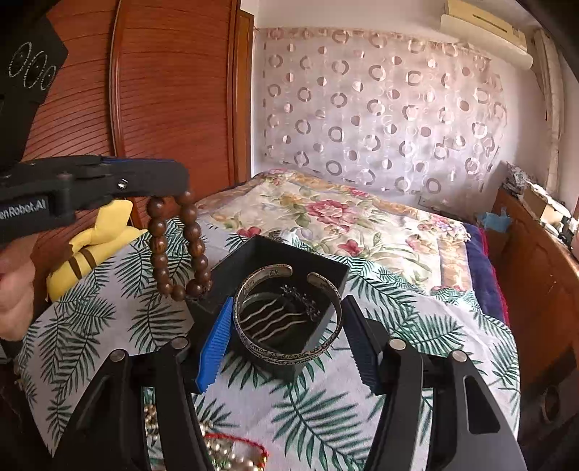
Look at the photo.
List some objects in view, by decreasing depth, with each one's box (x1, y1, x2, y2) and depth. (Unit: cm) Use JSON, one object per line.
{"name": "patterned curtain", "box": [255, 28, 507, 214], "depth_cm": 150.1}
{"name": "floral blanket", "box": [199, 170, 472, 290], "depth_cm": 84.5}
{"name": "black box", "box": [186, 236, 349, 382], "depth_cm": 28.4}
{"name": "silver hair comb", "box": [240, 284, 320, 342], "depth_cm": 23.6}

